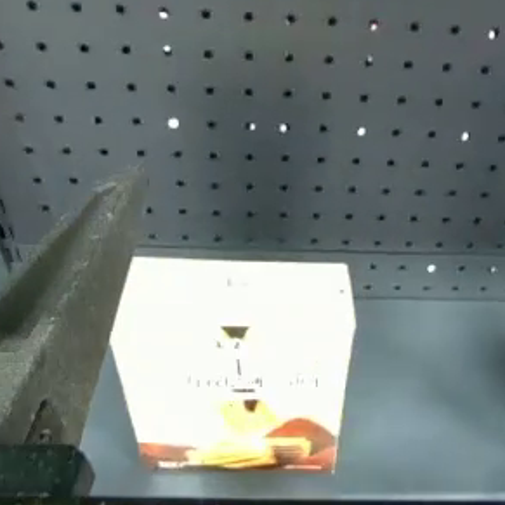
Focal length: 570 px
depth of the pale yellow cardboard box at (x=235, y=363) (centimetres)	29.0
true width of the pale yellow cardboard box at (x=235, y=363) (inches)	4.6
